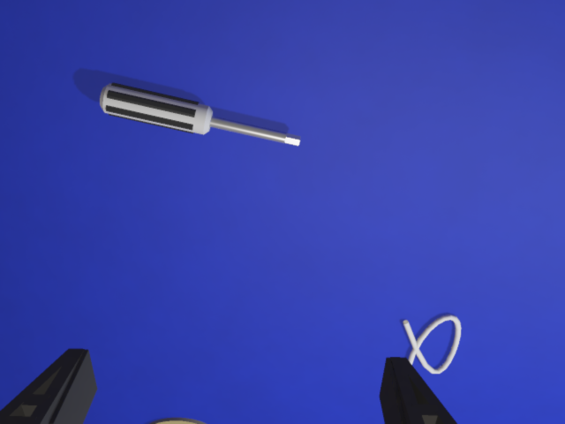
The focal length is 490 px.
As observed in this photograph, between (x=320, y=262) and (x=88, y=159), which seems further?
(x=320, y=262)

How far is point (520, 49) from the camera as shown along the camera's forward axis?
312 mm

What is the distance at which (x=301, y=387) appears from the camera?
471 mm

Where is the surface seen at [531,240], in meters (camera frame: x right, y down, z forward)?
(0.195, 0.022, 0.384)

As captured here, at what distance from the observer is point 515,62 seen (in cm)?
31.6

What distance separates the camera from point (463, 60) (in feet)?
1.036

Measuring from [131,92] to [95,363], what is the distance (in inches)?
10.74

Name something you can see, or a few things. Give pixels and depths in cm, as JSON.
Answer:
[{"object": "screwdriver", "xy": [177, 113], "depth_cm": 31.6}]

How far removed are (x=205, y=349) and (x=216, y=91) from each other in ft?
0.787

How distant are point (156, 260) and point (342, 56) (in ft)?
0.703

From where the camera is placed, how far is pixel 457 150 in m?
0.347

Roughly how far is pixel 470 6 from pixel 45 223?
0.338m

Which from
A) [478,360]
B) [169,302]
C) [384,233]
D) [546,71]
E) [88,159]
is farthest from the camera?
[478,360]

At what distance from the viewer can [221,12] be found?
303 mm

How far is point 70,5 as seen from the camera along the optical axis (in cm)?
30.2

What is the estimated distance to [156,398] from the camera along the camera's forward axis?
0.482m

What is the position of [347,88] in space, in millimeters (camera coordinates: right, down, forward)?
(43, -82, 326)

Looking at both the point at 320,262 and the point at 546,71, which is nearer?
the point at 546,71
